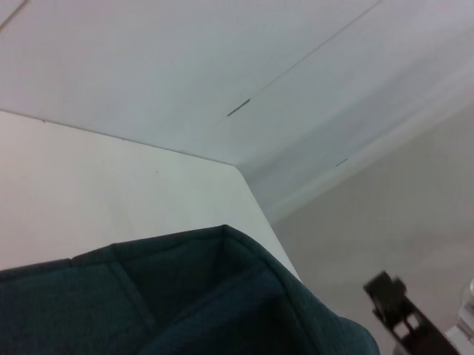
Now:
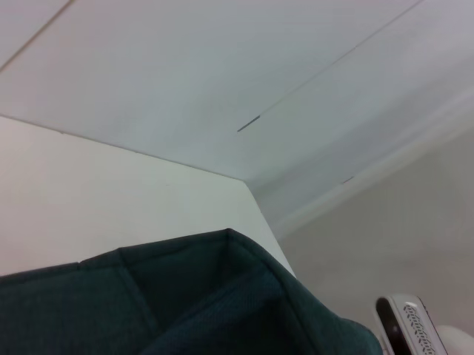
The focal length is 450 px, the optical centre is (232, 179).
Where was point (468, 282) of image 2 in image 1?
[462, 261]
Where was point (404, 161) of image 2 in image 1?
[397, 142]
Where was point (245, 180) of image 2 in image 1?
[237, 165]
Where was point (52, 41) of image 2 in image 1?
[25, 24]
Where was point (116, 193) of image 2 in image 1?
[102, 183]
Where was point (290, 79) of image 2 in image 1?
[280, 60]
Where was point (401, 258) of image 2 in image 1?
[395, 239]
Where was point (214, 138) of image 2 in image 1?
[203, 124]
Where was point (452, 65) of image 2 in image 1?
[445, 43]
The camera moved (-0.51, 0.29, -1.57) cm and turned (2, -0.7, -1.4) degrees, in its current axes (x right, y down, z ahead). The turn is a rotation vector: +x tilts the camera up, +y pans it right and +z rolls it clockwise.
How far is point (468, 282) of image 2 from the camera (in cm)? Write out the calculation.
Same point in image 1: (462, 261)
Lens distortion: small
Without the rotation = (462, 261) rotated by (-2, 0.7, 1.4) degrees = (468, 284)
Shift in y = 284 − 282 = 2 px, too small to triangulate
Depth by eye ≈ 135.1 cm
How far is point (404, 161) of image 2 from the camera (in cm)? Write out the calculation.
Same point in image 1: (397, 142)
Lens distortion: small
Without the rotation = (397, 142) rotated by (-2, 0.7, 1.4) degrees = (404, 162)
Shift in y = 162 − 161 = 1 px, too small to triangulate
Depth by eye ≈ 137.1 cm
